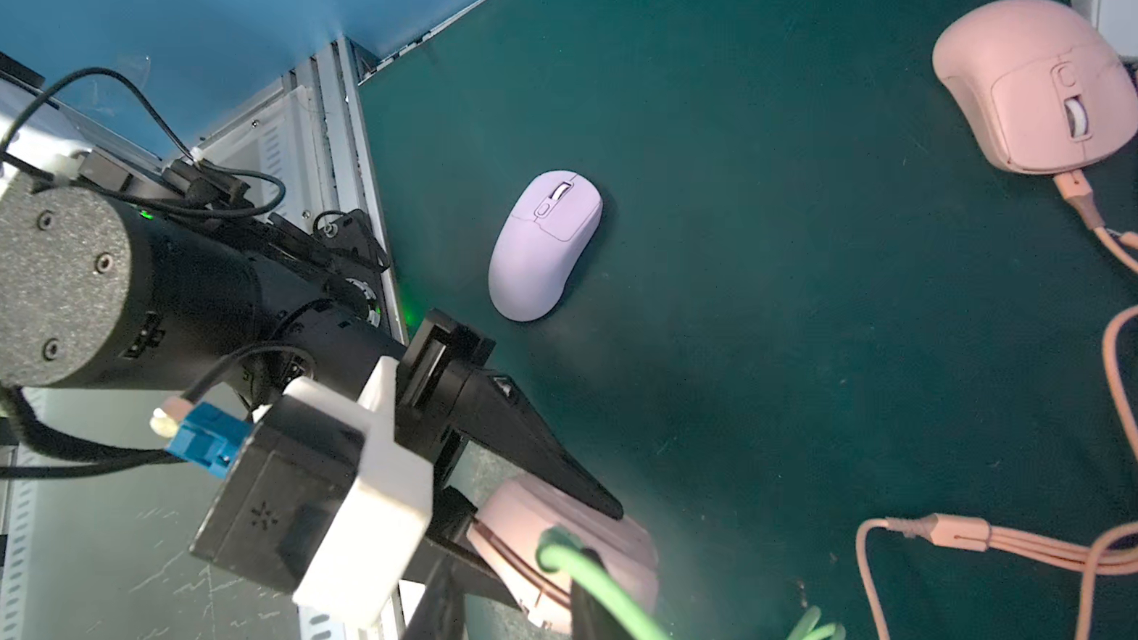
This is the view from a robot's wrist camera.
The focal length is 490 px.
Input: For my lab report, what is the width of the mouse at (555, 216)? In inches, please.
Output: 2.3 inches
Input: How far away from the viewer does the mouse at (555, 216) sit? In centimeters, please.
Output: 35.1 centimeters
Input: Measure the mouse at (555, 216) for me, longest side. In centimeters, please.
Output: 11.2 centimeters
